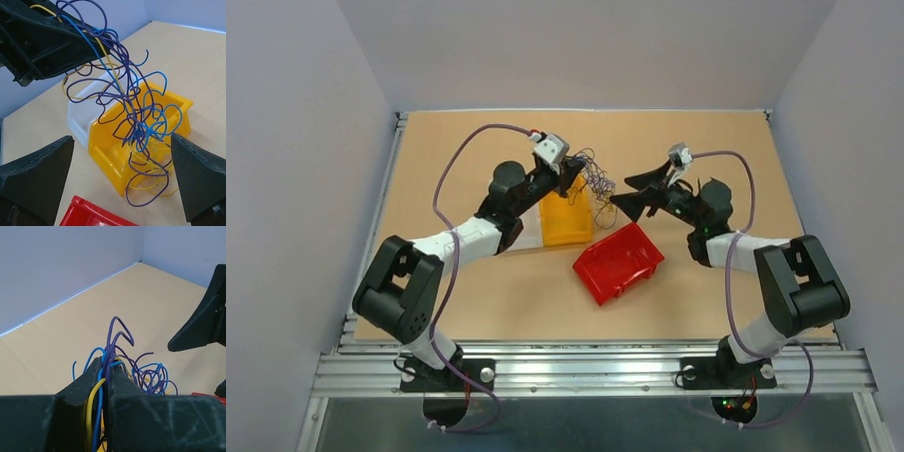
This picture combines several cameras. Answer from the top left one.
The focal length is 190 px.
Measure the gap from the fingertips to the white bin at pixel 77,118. Roughly 33.9 cm
